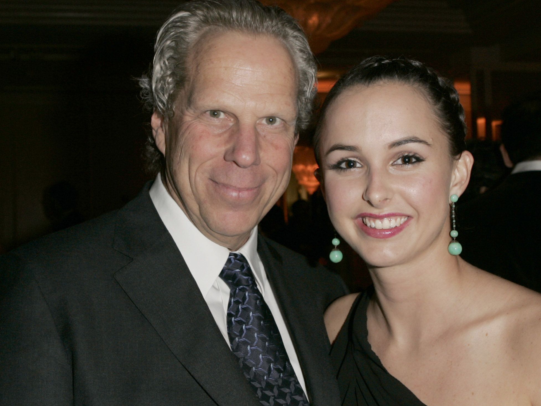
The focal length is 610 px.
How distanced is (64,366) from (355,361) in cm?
84

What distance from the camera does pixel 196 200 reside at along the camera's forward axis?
1.41 m

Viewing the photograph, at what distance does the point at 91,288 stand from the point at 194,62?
1.90 ft

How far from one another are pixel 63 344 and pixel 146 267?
0.24 meters

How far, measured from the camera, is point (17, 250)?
1.24 meters

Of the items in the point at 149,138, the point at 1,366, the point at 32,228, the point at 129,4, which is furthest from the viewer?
the point at 32,228

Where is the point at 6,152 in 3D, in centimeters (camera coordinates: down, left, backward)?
(-78, 410, -960)

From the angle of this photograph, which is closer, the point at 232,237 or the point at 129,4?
the point at 232,237

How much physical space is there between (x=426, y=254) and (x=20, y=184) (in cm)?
924

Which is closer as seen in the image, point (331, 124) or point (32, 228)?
point (331, 124)

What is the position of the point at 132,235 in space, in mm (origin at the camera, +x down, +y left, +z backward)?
(73, 309, -1372)

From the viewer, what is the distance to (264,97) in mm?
1416

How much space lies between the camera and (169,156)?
150 centimetres

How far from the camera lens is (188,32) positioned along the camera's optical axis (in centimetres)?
147

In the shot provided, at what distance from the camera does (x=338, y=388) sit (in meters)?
1.62

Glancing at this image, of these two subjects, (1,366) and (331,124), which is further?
(331,124)

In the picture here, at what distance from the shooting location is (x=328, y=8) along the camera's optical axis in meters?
2.81

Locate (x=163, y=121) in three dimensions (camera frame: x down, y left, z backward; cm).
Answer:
(-21, 27, -155)

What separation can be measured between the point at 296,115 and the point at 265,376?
626 mm

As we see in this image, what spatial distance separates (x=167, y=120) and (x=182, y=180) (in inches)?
7.4

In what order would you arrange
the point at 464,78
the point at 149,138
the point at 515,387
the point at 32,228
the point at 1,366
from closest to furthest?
the point at 1,366
the point at 515,387
the point at 149,138
the point at 464,78
the point at 32,228

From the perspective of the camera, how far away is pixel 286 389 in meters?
1.33

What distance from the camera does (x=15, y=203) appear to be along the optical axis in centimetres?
970
